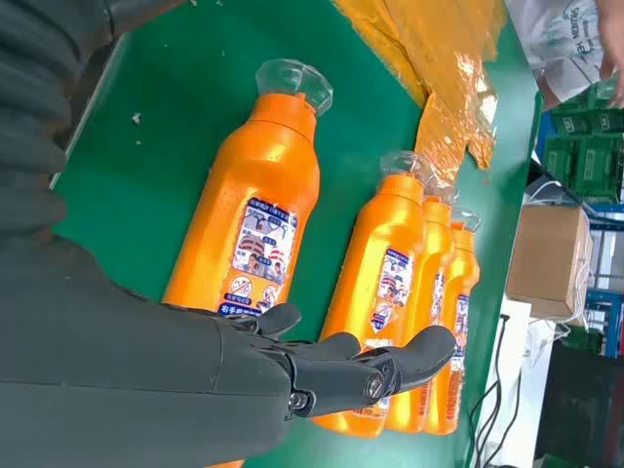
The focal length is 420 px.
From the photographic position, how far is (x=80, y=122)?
24.7cm

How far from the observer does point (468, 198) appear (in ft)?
2.057

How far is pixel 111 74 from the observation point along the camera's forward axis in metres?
0.258

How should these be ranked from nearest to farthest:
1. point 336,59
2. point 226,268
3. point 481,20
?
point 226,268 → point 336,59 → point 481,20

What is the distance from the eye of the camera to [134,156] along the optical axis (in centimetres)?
27.0

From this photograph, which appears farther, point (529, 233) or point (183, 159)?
point (529, 233)

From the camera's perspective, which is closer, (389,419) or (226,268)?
(226,268)

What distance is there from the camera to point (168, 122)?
284 mm

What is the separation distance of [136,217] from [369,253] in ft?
0.655

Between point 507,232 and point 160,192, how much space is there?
2.212ft

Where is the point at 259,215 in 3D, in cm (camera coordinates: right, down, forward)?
(-3.4, -1.2, 28.2)

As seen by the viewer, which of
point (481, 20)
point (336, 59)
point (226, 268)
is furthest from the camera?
point (481, 20)

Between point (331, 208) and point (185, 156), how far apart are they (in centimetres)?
15.7

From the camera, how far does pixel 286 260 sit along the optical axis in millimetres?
298

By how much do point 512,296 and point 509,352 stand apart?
0.108 m

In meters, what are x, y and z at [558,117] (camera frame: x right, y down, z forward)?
(1.502, -0.712, 2.425)

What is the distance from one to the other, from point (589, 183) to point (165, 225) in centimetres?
246.3

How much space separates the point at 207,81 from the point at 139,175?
0.274 ft

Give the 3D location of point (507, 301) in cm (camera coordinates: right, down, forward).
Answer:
(38.6, 13.4, 79.2)

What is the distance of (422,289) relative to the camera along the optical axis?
0.434 meters

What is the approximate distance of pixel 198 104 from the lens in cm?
29.8

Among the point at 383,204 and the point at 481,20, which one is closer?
the point at 383,204

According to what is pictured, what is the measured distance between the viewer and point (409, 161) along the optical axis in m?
0.430
